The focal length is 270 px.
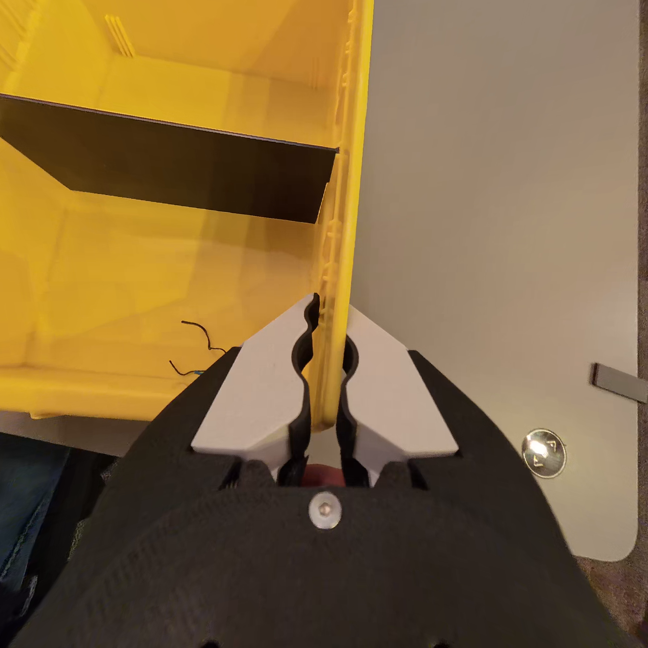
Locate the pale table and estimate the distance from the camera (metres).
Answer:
(490, 210), 0.237 metres

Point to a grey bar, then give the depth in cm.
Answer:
[616,381], 21.6 cm

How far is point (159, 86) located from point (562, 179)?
0.362m

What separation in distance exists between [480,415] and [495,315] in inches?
7.07

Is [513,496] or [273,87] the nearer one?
[513,496]

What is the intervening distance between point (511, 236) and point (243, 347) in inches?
9.83

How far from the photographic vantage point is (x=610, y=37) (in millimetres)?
289

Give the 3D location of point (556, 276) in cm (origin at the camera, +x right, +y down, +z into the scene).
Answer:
(19.7, -4.0, 23.1)

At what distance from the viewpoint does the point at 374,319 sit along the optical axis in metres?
0.211

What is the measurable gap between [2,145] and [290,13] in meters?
0.204

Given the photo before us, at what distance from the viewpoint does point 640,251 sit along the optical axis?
43.27 inches

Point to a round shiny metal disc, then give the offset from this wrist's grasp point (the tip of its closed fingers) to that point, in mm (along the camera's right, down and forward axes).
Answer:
[543,452], offset (164, 111, 51)

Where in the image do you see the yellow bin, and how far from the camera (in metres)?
[176, 280], 0.199 metres

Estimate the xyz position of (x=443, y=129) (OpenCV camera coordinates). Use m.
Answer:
(0.109, -0.178, 0.248)

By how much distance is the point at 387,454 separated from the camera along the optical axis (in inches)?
2.57

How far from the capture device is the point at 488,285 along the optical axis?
0.224 meters

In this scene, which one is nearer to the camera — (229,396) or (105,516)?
(105,516)

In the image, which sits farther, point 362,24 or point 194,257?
point 194,257

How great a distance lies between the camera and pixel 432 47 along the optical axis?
0.265m

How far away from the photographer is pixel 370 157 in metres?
0.236

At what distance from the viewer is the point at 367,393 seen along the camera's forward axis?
0.256 feet
